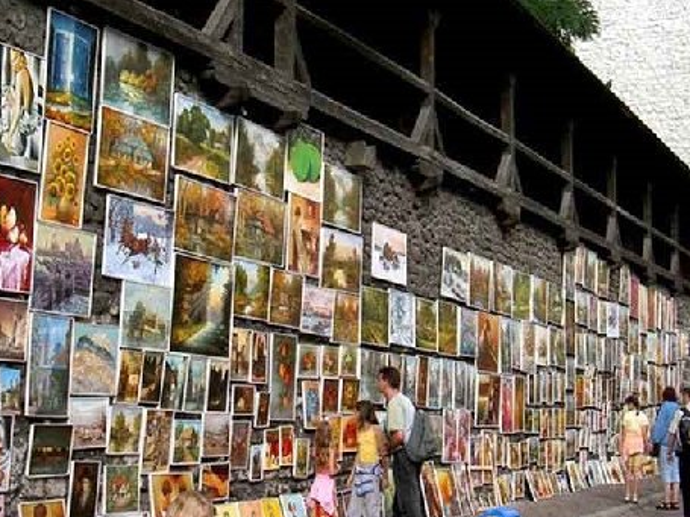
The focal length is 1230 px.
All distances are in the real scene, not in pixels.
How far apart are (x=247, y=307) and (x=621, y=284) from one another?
12.7 m

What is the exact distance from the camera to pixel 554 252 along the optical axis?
18.3m

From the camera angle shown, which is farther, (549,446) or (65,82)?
(549,446)

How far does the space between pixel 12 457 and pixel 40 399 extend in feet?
1.42

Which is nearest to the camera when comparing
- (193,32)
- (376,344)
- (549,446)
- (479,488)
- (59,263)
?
(59,263)

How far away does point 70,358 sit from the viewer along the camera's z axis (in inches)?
319

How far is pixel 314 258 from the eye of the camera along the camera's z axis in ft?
37.1

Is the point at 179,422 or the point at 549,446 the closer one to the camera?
the point at 179,422

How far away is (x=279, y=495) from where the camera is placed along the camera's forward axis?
35.0ft

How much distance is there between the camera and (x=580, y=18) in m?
25.7

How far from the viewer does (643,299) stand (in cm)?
2330

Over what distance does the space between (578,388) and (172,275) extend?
11248 millimetres

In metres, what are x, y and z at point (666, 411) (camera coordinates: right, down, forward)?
(3.86, 1.84, 14.90)

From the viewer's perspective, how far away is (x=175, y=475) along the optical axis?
9.10 m

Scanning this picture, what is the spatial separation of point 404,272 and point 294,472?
3.13m

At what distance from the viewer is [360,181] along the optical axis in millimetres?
12311

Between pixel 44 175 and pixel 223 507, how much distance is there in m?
3.24

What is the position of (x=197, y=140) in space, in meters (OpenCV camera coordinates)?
(-1.15, -0.93, 9.62)

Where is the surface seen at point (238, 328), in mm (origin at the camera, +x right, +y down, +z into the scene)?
(-876, 575, 10105)

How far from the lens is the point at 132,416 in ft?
28.6

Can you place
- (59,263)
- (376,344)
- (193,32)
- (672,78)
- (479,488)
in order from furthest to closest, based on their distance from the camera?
(672,78) → (479,488) → (376,344) → (193,32) → (59,263)

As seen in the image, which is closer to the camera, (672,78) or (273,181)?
(273,181)

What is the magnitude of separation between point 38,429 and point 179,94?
295 cm
